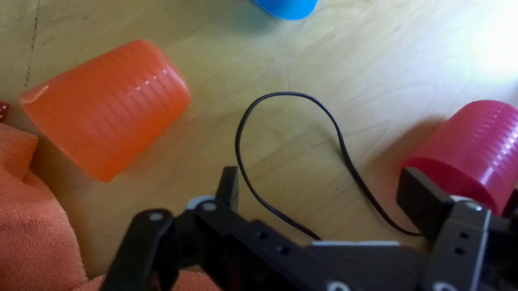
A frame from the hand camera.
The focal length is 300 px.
If a sheet slid horizontally across the camera's lens and covered the orange cup at (107, 111) before the dresser at (285, 137), which side did it come in from, right or left? left
Looking through the camera, which side of the dresser at (285, 137) does the orange cup at (107, 111) sit on, right or left? left
First claim: the orange cup at (107, 111) is not nearer the camera than the dresser at (285, 137). Second claim: the dresser at (285, 137) is not nearer the camera than the orange cup at (107, 111). Which is accurate, the second claim or the first claim? the second claim
With a depth crop keeping only points farther than some threshold, which of the orange cup at (107, 111) or the dresser at (285, 137) could be kept while the other is removed? the dresser
